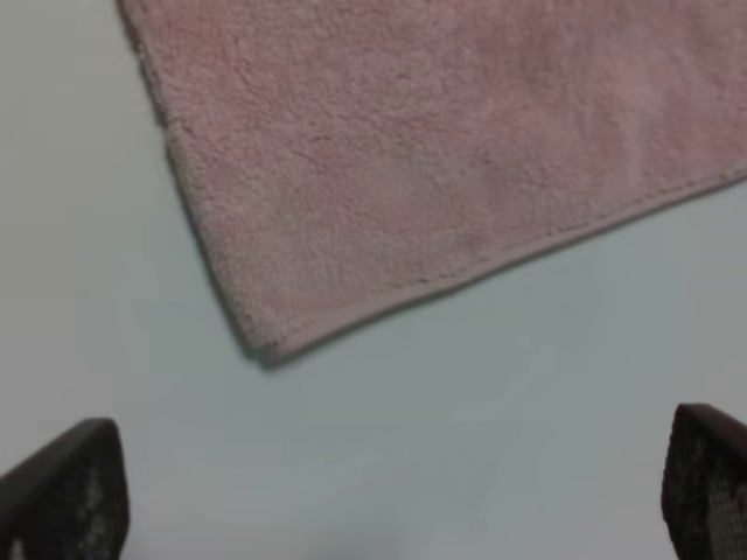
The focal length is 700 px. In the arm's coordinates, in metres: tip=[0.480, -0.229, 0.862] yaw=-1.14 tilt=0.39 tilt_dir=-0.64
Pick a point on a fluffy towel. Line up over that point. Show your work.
Fluffy towel: at (377, 152)
Where the gripper would land: (264, 315)
Offset right in the picture ≈ 0.042 m
Offset up in the picture ≈ 0.050 m
Picture right, in the arm's axes = (cos(yaw), sin(yaw)) = (cos(-1.14), sin(-1.14)) = (0.418, -0.909)
Picture up, in the arm's axes = (-sin(yaw), cos(yaw)) = (0.909, 0.418)
Move = offset right × picture right + offset up × picture up = 0.042 × (0.418, -0.909) + 0.050 × (0.909, 0.418) = (0.063, -0.017) m
New position = tip + move = (0.480, -0.229) + (0.063, -0.017) = (0.543, -0.246) m
Distance to move = √(0.063² + (-0.017)²) = 0.065 m
Already lined up (within 0.02 m)? 0.065 ≥ 0.02, so no
